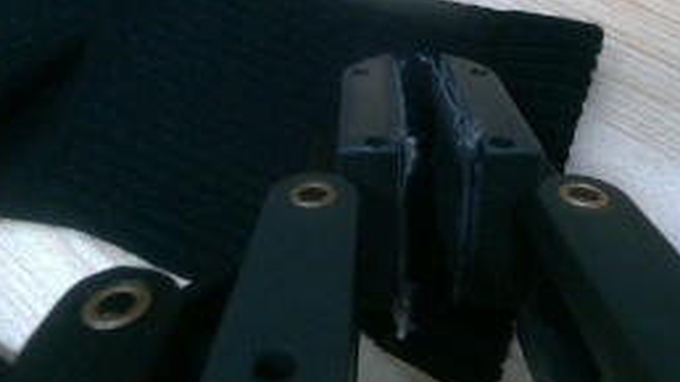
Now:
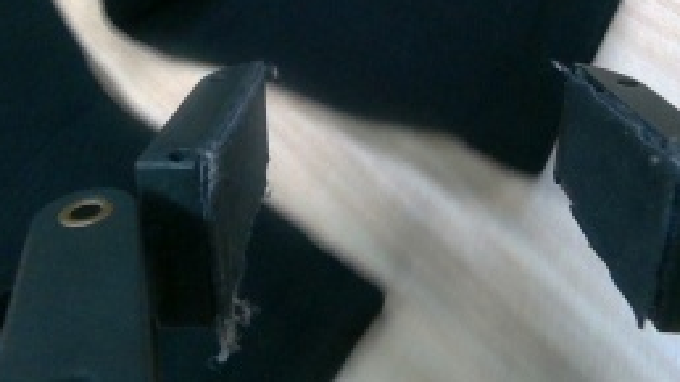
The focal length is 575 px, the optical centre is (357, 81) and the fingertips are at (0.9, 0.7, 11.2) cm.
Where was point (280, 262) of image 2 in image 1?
out of view
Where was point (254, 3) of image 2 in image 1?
[93, 125]
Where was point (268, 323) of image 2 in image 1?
out of view
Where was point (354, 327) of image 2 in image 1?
out of view
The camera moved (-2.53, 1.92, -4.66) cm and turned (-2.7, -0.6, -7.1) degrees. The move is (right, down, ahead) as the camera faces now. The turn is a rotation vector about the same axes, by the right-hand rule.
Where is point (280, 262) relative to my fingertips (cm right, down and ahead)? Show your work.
Same point in image 1: out of view, so can't triangulate
Depth ≈ 13.5 cm
Right of the camera = (x − centre x) × depth / focal length = (280 − 357) × 13.5 / 575 = -1.8 cm
Down from the camera = (y − centre y) × depth / focal length = (262 − 81) × 13.5 / 575 = 4.2 cm
From the fingertips = (right, down, depth) − fingertips = (-1.8, 4.2, 13.5) − (0.9, 0.7, 11.2) = (-2.7, 3.5, 2.3) cm
Would closing now pinch that exact spot? no
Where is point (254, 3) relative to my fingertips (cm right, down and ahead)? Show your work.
Same point in image 1: (93, 125)
Lens distortion: small
Without the rotation = (93, 125) rotated by (2.7, 0.6, 7.1) degrees = (99, 65)
Parallax in x = 99 − 254 = -155 px
Pixels from centre = 99 − 357 = -258 px
Depth = (focal length × move right − pixels from centre × move ahead) / parallax = (575 × (-2.53) − (-258) × (-4.66)) / (-155) = (-1454.75 − 1202.28) / (-155) = -2657.03 / (-155) = 17.1 cm
Right of the camera = (x − centre x) × depth / focal length = (254 − 357) × 17.1 / 575 = -3.1 cm
Down from the camera = (y − centre y) × depth / focal length = (3 − 81) × 17.1 / 575 = -2.3 cm
From the fingertips = (right, down, depth) − fingertips = (-3.1, -2.3, 17.1) − (0.9, 0.7, 11.2) = (-4.0, -3.0, 5.9) cm
Would closing now pinch that exact spot? no
